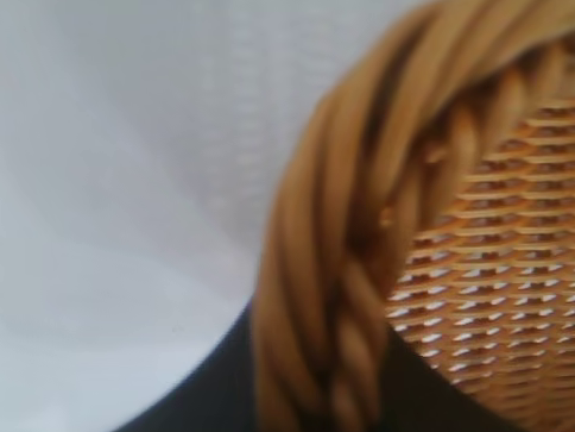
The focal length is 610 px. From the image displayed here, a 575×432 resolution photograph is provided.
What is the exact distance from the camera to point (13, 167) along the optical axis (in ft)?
0.640

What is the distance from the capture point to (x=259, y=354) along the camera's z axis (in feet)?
0.302

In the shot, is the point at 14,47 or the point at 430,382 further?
the point at 14,47

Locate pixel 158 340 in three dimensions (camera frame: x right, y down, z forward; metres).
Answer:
(-0.047, 0.045, 0.228)

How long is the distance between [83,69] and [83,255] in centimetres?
6.1

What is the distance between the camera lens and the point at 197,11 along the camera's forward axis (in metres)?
0.194

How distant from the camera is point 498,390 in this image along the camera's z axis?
199mm

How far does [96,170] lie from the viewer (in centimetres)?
20.2

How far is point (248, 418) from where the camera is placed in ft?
0.242

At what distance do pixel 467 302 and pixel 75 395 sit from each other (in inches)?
5.58

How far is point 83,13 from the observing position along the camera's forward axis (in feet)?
0.610

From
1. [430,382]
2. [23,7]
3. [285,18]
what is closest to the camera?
[430,382]

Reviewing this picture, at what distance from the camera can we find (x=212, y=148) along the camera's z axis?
0.688 ft

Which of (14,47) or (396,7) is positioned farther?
(396,7)

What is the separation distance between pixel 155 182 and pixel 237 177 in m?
0.028

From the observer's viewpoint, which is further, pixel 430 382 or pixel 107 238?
pixel 107 238

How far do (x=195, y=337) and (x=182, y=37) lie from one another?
108mm

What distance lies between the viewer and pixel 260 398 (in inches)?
3.15

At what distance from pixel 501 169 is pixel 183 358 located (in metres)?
0.134

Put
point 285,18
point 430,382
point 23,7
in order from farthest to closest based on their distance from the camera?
1. point 285,18
2. point 23,7
3. point 430,382

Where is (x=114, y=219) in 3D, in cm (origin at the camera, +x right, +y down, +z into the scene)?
(-5.8, 0.1, 20.9)

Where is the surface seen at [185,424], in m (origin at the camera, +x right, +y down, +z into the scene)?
(-0.012, 0.024, 0.072)
